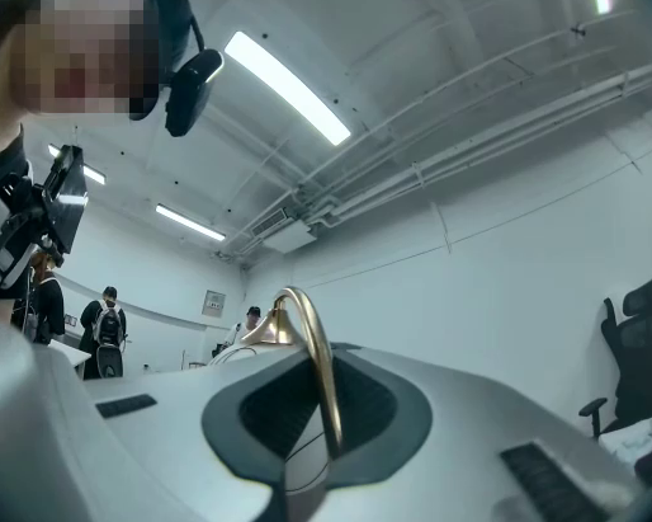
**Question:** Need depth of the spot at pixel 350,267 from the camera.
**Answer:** 241 centimeters.

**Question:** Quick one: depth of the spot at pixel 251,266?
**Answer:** 424 centimeters.

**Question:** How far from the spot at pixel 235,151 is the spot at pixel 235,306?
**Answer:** 310 centimeters.

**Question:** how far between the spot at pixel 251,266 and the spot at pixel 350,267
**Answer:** 273 centimeters.

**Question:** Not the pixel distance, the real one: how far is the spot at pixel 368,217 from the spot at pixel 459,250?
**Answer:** 123 centimeters.

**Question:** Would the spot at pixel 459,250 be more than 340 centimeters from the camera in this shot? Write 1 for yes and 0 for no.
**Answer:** 0

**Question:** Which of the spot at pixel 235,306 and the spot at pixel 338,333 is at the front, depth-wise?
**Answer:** The spot at pixel 338,333.

